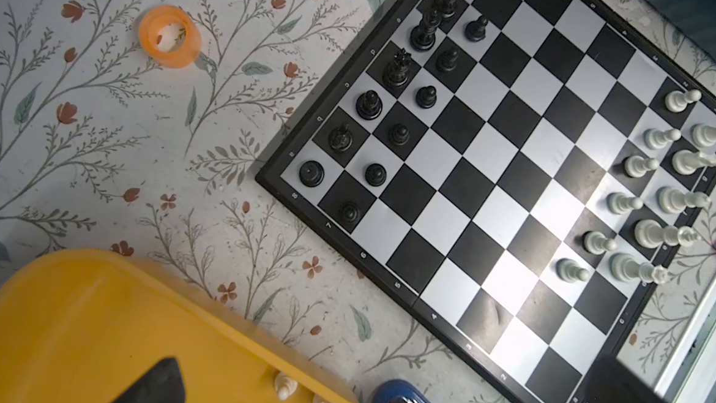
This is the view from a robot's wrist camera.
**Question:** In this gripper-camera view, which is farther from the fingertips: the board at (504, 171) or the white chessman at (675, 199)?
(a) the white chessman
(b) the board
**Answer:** a

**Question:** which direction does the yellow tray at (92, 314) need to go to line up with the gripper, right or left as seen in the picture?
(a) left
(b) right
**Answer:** b

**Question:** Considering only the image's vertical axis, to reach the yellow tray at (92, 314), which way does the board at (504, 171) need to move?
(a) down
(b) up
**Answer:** a

